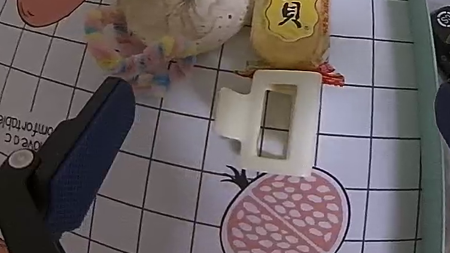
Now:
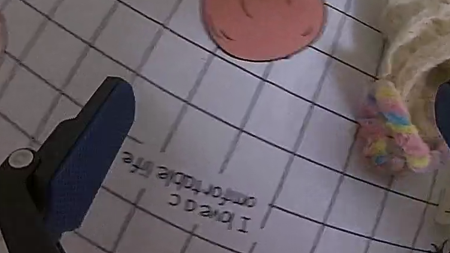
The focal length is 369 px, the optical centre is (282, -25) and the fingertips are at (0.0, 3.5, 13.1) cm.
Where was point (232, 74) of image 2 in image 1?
[34, 39]
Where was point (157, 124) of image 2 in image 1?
out of view
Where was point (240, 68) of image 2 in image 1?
[39, 33]
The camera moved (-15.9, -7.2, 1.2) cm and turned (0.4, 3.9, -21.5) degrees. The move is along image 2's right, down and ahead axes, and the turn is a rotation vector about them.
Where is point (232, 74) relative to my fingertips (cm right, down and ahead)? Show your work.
Same point in image 1: (34, 39)
Lens distortion: too large to triangulate
Depth ≈ 18.0 cm
Right of the camera ≈ -2.5 cm
Down from the camera ≈ 5.0 cm
Offset = (right, down, depth) − fingertips = (-2.5, 5.0, 18.0) − (0.0, 3.5, 13.1) = (-2.5, 1.5, 4.9) cm
Would closing now pinch that exact spot? no
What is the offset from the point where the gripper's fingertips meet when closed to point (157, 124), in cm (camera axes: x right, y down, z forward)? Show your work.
Same point in image 1: out of view, so can't triangulate
Depth ≈ 15.8 cm
Right of the camera ≈ -5.9 cm
Down from the camera ≈ 7.1 cm
Offset = (right, down, depth) − fingertips = (-5.9, 7.1, 15.8) − (0.0, 3.5, 13.1) = (-5.9, 3.6, 2.7) cm
Would closing now pinch that exact spot? no
